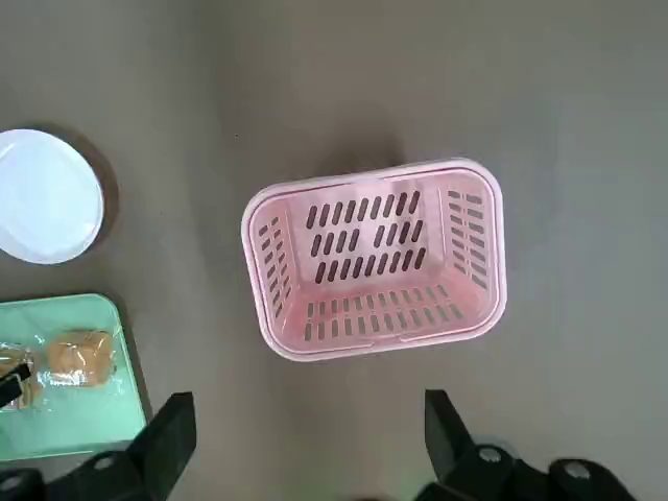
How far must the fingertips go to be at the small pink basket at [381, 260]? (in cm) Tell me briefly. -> 44.1 cm.
